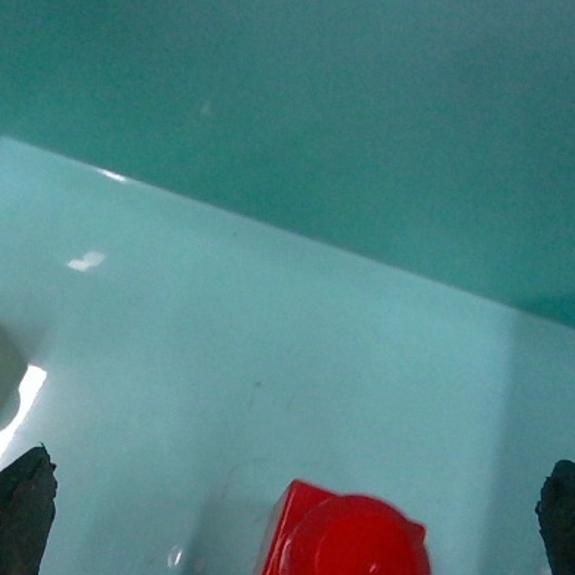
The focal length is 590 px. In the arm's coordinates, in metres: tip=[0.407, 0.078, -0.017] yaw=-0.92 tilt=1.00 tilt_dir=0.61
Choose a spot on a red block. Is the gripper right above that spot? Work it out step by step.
Red block: at (343, 572)
Spot straight below the gripper: (262, 531)
Offset right in the picture ≈ 0.010 m
Offset up in the picture ≈ -0.015 m
Picture right, in the arm's axes = (cos(yaw), sin(yaw)) = (cos(-0.92), sin(-0.92)) = (0.606, -0.796)
Picture up, in the arm's axes = (-sin(yaw), cos(yaw)) = (0.796, 0.606)
Move = offset right * picture right + offset up * picture up = 0.010 * (0.606, -0.796) + (-0.015) * (0.796, 0.606) = (-0.006, -0.017) m
Goal = tip + move = (0.407, 0.078) + (-0.006, -0.017) = (0.401, 0.061) m
Distance to move = sqrt((-0.006)^2 + (-0.017)^2) = 0.018 m
Lined up (within 0.02 m)? 0.018 < 0.02, so yes
